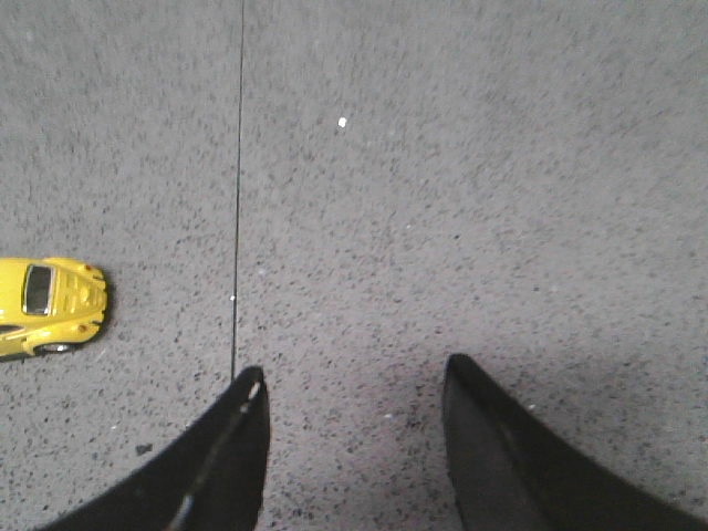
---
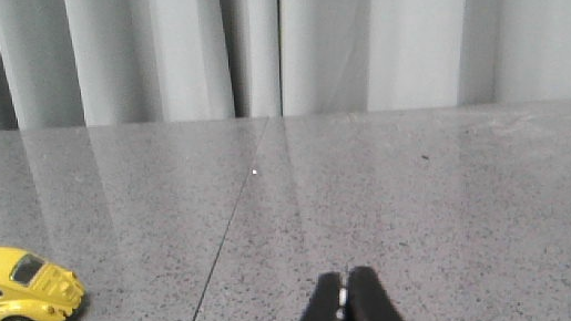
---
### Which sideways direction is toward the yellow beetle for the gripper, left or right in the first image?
left

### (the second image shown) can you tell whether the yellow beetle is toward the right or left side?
left

